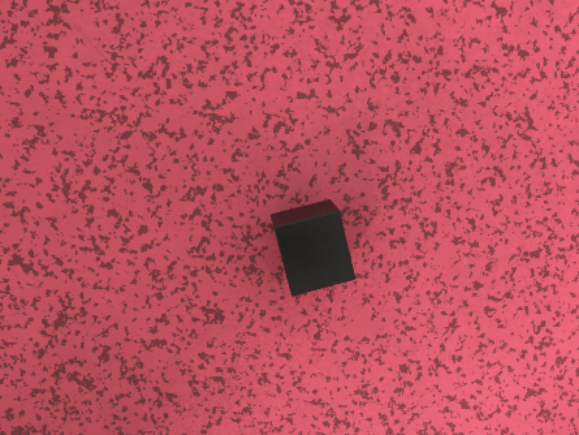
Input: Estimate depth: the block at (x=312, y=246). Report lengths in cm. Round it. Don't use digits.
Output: Twenty-one centimetres
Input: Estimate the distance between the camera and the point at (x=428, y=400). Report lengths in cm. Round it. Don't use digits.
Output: Twenty-four centimetres
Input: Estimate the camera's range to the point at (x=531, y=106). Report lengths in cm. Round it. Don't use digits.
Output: Twenty-three centimetres
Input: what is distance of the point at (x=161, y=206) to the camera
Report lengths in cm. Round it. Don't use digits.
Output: Twenty-two centimetres
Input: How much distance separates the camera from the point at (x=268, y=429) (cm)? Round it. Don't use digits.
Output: Twenty-four centimetres
